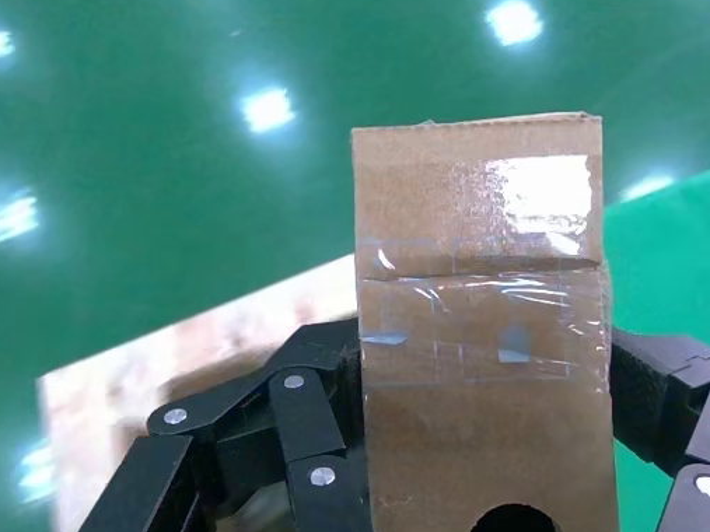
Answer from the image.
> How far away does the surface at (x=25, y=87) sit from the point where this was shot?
80.9 centimeters
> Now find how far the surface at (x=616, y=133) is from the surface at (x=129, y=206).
55.4 centimeters
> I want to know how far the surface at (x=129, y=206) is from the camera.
72.7 centimeters
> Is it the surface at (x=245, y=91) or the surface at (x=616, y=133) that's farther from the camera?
the surface at (x=245, y=91)
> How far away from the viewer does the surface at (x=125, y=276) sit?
69.9 centimeters
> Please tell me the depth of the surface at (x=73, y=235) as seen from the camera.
72.7 centimeters
